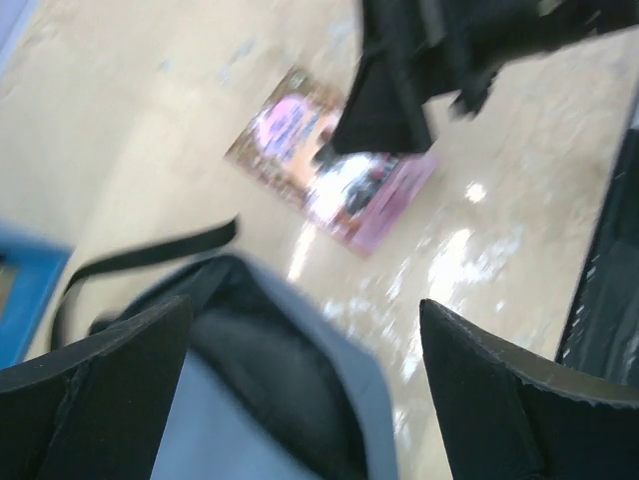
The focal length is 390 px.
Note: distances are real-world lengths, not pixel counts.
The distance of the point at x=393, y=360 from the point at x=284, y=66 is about 35 cm.
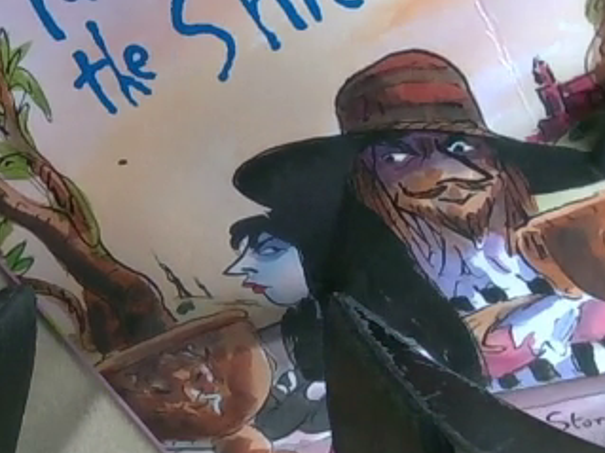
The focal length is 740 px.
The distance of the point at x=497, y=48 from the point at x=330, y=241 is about 5 cm.
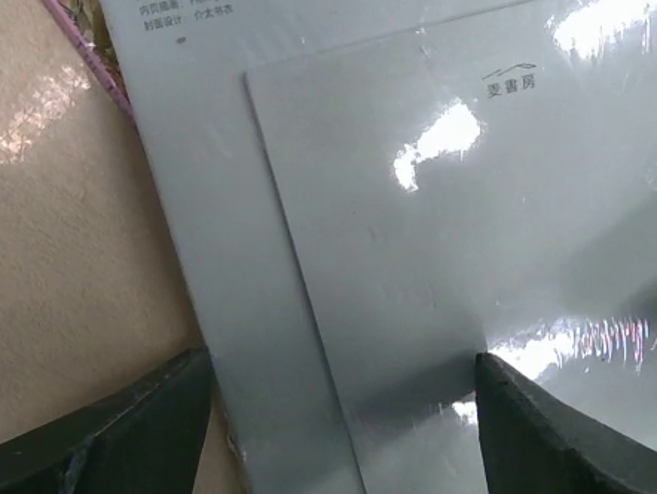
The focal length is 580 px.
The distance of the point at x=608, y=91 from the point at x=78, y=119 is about 13 cm.
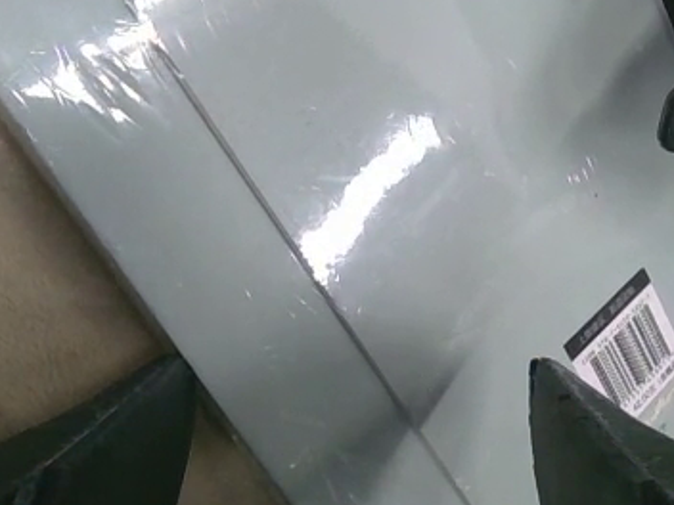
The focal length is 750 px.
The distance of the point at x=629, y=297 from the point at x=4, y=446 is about 15 cm.
